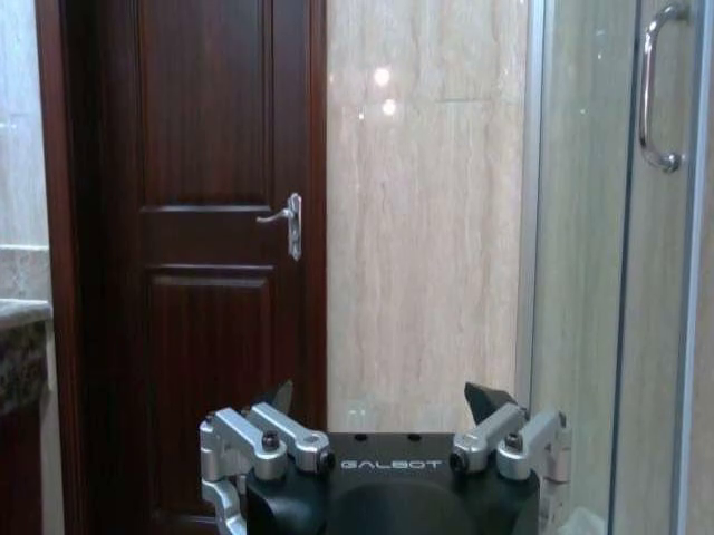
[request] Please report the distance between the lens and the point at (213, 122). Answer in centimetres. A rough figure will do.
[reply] about 108cm
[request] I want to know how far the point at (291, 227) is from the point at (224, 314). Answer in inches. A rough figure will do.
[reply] about 12in
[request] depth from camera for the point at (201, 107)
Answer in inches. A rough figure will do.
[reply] about 43in
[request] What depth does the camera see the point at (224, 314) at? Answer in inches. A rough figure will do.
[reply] about 44in
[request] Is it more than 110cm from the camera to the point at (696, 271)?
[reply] no
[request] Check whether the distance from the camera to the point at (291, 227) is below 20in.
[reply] no
